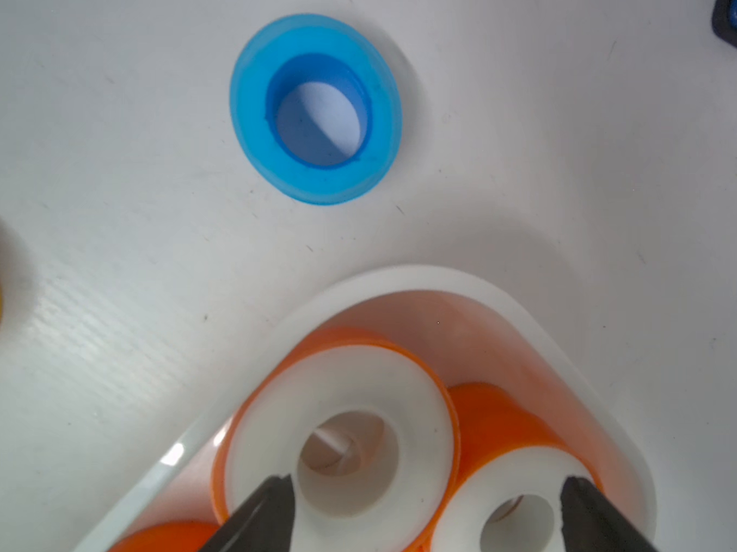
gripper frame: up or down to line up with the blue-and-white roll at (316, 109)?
up
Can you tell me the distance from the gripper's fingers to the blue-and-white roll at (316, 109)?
~128 mm
